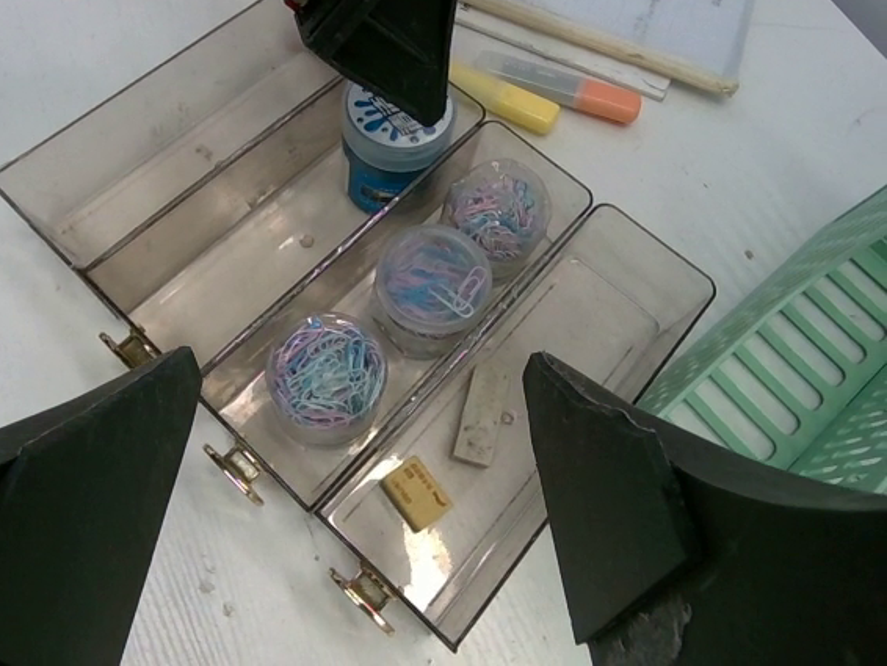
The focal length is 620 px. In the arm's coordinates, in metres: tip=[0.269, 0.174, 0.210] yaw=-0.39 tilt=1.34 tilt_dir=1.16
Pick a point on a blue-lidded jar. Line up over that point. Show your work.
Blue-lidded jar: at (397, 133)
Where the gripper would land: (341, 469)
Error right in the picture ≈ 0.021 m
Error up in the picture ≈ 0.172 m
Picture right, in the arm's axes = (cos(yaw), sin(yaw)) = (cos(-0.39), sin(-0.39)) = (0.925, -0.380)
Picture up, in the arm's axes = (-sin(yaw), cos(yaw)) = (0.380, 0.925)
Move = error right * picture right + error up * picture up = 0.021 * (0.925, -0.380) + 0.172 * (0.380, 0.925) = (0.085, 0.151) m
New position = tip + move = (0.269, 0.174) + (0.085, 0.151) = (0.354, 0.325) m
Length of the move = sqrt(0.085^2 + 0.151^2) = 0.173 m
Lined up already (within 0.02 m)? 0.173 >= 0.02, so no
